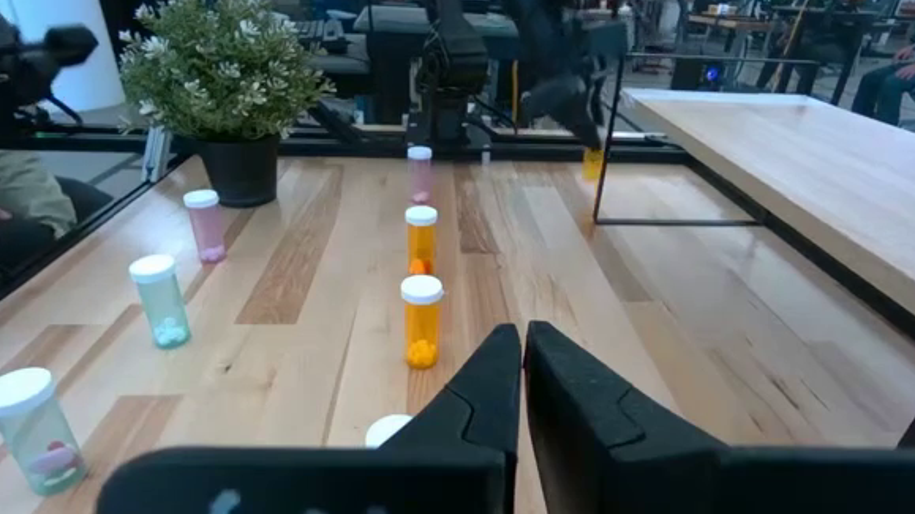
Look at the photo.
Input: Given the gripper's current pointing direction, how far ahead of the fingertips is the bottle at (154,269) (inches)?
Output: roughly 8.3 inches
Input: Approach-axis distance from fingertips to the white cap at (19,389), please. [inches]
Output: roughly 3.9 inches
Input: How far do the fingertips need to slide left or right to match up with the white cap at (19,389) (inches)?
Output: left: 8.7 inches
Input: Relative to my fingertips, how far to the side is the bottle at (154,269) (inches)?
Output: left: 8.7 inches
